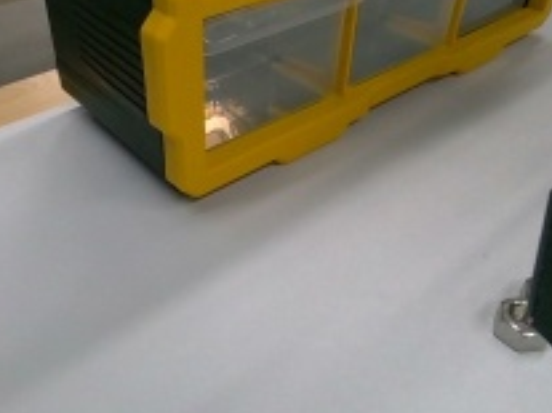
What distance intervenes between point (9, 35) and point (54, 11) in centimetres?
175.6

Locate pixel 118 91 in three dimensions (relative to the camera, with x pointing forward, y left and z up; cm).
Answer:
(32.5, 9.1, 6.7)

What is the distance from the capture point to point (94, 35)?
319 mm

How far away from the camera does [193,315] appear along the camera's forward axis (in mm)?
271

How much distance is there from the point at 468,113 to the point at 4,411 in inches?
13.71

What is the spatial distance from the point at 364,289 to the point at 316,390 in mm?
63

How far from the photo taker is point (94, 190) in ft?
1.106

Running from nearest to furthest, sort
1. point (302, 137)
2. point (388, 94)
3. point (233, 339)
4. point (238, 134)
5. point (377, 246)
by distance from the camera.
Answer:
point (233, 339)
point (377, 246)
point (238, 134)
point (302, 137)
point (388, 94)

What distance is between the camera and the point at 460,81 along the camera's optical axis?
462 millimetres

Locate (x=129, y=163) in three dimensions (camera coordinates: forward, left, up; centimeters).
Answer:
(35.9, 9.3, 2.7)

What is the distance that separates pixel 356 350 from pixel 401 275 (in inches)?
2.12

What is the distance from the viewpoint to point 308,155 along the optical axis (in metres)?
0.376

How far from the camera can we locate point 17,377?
23.9 cm

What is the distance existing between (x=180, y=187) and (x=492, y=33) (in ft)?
0.994

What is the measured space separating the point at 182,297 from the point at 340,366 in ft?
0.260

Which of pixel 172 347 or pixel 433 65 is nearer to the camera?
pixel 172 347

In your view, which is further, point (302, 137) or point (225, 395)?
point (302, 137)

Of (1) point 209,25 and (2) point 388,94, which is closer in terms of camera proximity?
(1) point 209,25

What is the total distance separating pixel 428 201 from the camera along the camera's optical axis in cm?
34.7

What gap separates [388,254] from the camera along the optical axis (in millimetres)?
310

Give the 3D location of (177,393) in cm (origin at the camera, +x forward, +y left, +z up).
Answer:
(24.0, 4.1, -7.7)

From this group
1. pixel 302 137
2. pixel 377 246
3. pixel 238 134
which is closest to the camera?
pixel 377 246

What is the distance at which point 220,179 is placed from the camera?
32.7 cm
